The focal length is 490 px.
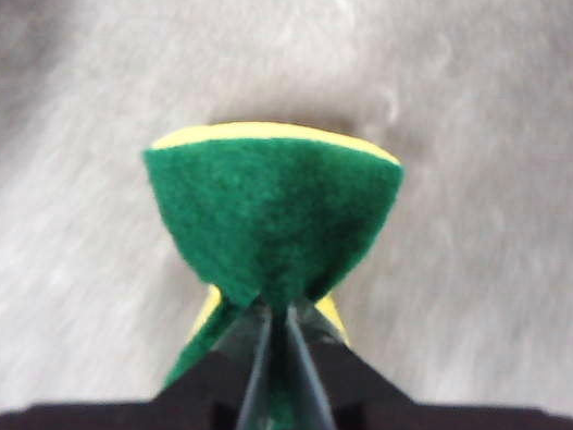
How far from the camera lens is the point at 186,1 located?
0.153m

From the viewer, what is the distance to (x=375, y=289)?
0.513 ft

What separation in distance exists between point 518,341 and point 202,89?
126mm

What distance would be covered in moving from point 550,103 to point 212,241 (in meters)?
0.110

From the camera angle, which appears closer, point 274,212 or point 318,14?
point 274,212

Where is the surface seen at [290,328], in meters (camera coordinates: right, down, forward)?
(0.001, 0.025, 0.109)

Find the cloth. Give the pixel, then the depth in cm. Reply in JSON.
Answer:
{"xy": [271, 216], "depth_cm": 12.9}

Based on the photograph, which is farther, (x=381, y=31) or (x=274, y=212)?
(x=381, y=31)

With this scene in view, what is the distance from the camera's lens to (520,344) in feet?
0.510

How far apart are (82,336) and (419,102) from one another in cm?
13.2

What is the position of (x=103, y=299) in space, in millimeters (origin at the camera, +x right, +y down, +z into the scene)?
(-60, 28, 160)

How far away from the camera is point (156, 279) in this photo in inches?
6.25

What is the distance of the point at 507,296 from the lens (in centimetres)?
15.5

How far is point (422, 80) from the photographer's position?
152 mm

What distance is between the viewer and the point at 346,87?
0.152m

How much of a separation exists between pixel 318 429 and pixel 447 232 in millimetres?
90

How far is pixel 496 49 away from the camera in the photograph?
0.151 meters
